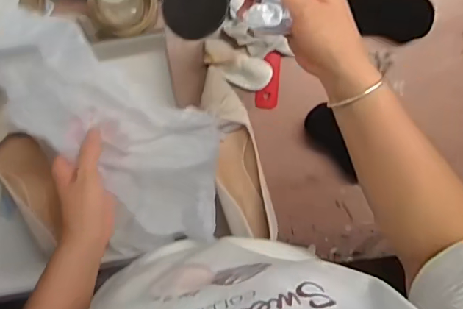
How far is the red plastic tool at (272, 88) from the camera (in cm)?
66.7
